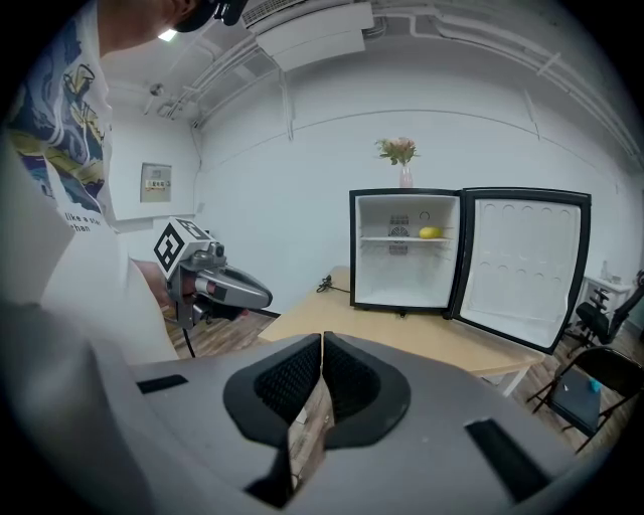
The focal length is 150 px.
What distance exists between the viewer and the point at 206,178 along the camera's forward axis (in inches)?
70.60

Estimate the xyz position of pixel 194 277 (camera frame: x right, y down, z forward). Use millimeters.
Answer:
(-176, 25, 171)

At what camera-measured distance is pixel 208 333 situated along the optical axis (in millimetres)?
1439

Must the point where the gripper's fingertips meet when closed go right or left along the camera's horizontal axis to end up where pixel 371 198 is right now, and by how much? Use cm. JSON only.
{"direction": "right", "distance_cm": 18.1}

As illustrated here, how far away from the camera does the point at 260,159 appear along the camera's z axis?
1437mm

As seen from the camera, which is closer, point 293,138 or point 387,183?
point 387,183

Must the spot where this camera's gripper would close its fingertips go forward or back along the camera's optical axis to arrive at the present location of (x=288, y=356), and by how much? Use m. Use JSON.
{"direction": "back", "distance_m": 0.033}

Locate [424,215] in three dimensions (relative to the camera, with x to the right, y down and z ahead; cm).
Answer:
(47.2, -20.0, 62.4)

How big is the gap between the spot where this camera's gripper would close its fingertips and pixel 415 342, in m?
0.471

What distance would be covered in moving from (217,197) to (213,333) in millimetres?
1750

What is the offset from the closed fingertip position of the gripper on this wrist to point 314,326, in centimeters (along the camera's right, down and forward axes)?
(-2.6, 20.0, 43.1)

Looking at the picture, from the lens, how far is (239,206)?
5.405ft

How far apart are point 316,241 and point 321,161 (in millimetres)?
740

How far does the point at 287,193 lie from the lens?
1.405m

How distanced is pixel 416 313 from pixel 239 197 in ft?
6.541

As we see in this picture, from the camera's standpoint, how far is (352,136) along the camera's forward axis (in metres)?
1.090

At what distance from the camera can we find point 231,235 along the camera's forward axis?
1.782 metres

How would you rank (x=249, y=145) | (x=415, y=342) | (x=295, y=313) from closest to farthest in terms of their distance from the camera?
(x=415, y=342) → (x=295, y=313) → (x=249, y=145)

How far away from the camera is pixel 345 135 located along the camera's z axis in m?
1.107

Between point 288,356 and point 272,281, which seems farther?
point 272,281

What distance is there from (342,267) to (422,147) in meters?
1.200

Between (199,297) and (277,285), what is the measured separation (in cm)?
152.7

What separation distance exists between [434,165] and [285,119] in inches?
59.16

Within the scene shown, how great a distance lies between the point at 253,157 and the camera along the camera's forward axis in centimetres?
146.4

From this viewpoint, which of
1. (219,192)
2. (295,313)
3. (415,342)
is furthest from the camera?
(219,192)

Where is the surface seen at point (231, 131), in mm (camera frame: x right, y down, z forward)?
(-1228, -1710, 1502)

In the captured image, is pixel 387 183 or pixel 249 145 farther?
pixel 249 145
